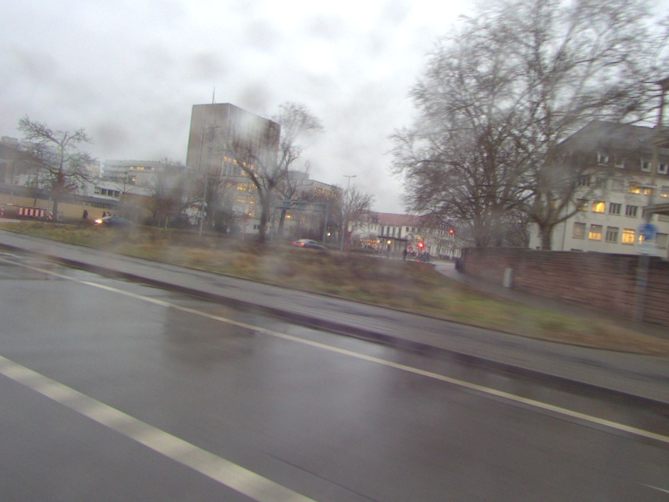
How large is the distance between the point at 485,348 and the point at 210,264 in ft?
37.8

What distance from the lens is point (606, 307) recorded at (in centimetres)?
1929

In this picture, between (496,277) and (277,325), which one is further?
(496,277)

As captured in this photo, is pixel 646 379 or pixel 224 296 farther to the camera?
pixel 224 296

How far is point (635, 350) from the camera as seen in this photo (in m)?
10.5

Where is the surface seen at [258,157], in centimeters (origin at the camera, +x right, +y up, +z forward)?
(-552, 662, 3728)

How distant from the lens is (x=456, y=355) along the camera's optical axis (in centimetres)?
855

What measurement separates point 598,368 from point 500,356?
1621mm

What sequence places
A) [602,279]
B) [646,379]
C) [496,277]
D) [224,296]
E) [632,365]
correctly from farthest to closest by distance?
1. [496,277]
2. [602,279]
3. [224,296]
4. [632,365]
5. [646,379]

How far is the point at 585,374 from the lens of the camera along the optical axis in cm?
795

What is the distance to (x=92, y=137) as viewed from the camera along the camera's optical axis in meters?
26.6

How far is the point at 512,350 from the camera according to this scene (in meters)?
9.18

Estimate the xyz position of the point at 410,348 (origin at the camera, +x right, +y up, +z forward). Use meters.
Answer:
(1.36, -1.68, 9.03)

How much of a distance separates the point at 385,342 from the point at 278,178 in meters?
30.3

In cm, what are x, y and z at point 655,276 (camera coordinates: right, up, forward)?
(1119, -84, 1712)

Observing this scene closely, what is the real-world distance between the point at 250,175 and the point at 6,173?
1582cm

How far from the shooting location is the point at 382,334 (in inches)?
369

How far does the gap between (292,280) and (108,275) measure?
5233mm

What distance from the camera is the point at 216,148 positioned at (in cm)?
3682

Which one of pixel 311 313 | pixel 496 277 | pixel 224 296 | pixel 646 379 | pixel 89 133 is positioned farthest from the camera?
pixel 496 277

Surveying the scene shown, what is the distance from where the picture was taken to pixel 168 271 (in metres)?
15.6

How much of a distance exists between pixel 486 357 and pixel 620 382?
2.04 meters

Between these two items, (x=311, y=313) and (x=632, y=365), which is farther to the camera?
(x=311, y=313)
